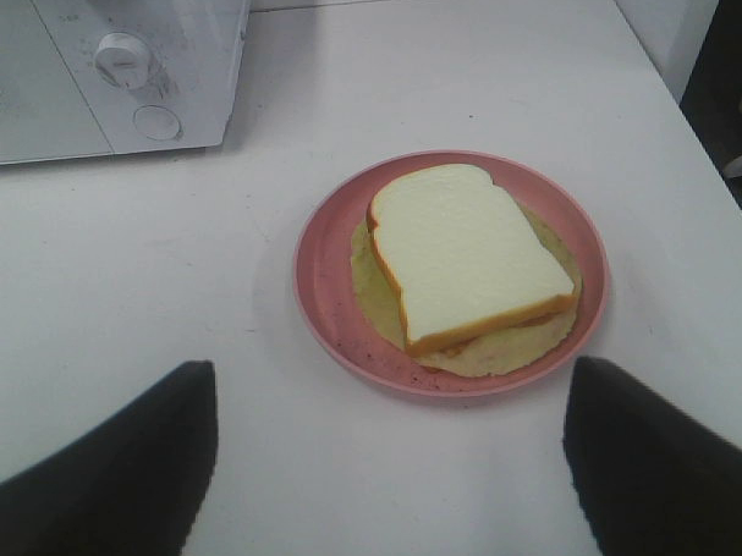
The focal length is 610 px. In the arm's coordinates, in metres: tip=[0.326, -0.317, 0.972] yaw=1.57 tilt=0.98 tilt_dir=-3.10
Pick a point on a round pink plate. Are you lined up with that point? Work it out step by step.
Round pink plate: pixel (328, 282)
Spot straight below the gripper: below the image
Error right in the image ~ -0.051 m
Error up in the image ~ 0.184 m
Image right, in the arm's axes = (cos(yaw), sin(yaw)) = (cos(1.57), sin(1.57)) = (0.001, 1.000)
Image up, in the arm's axes = (-sin(yaw), cos(yaw)) = (-1.000, 0.001)
Move = error right * image right + error up * image up = -0.051 * (0.001, 1.000) + 0.184 * (-1.000, 0.001) = (-0.184, -0.051) m
Target = tip + move = (0.326, -0.317) + (-0.184, -0.051) = (0.142, -0.368) m
Distance to move = sqrt((-0.184)**2 + (-0.051)**2) = 0.191 m
Lined up (within 0.02 m)? 0.191 >= 0.02, so no
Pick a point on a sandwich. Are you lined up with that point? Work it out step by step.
Sandwich: pixel (467, 254)
Spot straight below the gripper: below the image
Error right in the image ~ 0.043 m
Error up in the image ~ 0.172 m
Image right, in the arm's axes = (cos(yaw), sin(yaw)) = (cos(1.57), sin(1.57)) = (0.001, 1.000)
Image up, in the arm's axes = (-sin(yaw), cos(yaw)) = (-1.000, 0.001)
Move = error right * image right + error up * image up = 0.043 * (0.001, 1.000) + 0.172 * (-1.000, 0.001) = (-0.172, 0.043) m
Target = tip + move = (0.326, -0.317) + (-0.172, 0.043) = (0.154, -0.274) m
Distance to move = sqrt((-0.172)**2 + 0.043**2) = 0.177 m
Lined up (within 0.02 m)? 0.177 >= 0.02, so no
